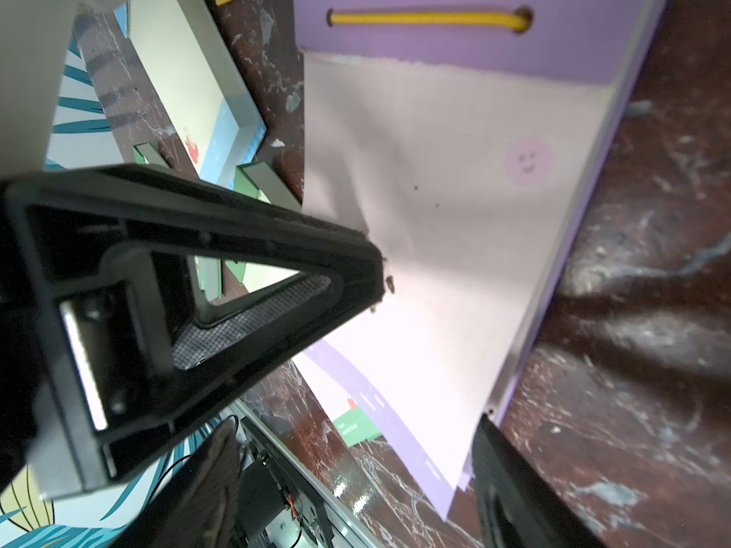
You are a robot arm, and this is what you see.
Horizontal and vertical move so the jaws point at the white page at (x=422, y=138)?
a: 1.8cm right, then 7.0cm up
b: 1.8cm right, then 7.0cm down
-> a
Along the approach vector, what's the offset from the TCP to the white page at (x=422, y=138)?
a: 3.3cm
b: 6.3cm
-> a
